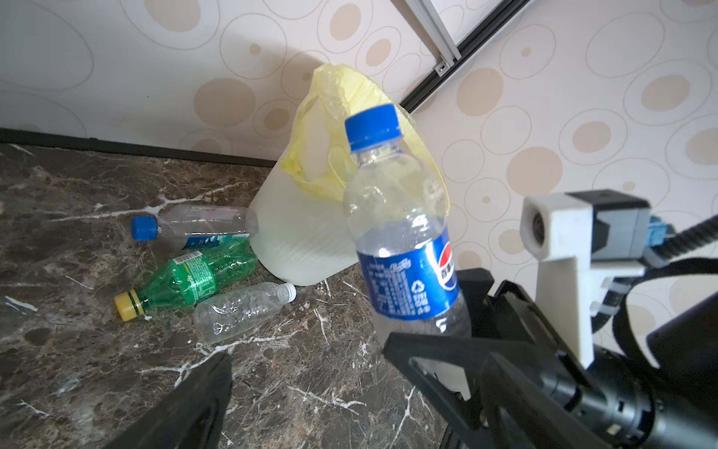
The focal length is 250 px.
Along the camera's viewing axis, the blue cap near (x=144, y=228) is 32.4 centimeters out.
For pixel (x=413, y=26) versus pixel (x=255, y=349), the deeper object is pixel (x=413, y=26).
Pixel (x=356, y=136) sits 13.6 centimeters from the camera.
The depth of the yellow cap near (x=129, y=305) is 28.6 centimeters.
The z-distance from the camera to the white cap near (x=291, y=292) is 44.3 centimeters.
Of pixel (x=85, y=49) and pixel (x=596, y=79), the more remote from the camera is pixel (x=596, y=79).
In terms of distance to the camera, between pixel (x=84, y=205) and pixel (x=588, y=312) the larger belongs to pixel (x=84, y=205).
The vector from the yellow cap near (x=129, y=305) to the white cap near (x=291, y=292) has a length of 21.5 centimeters.
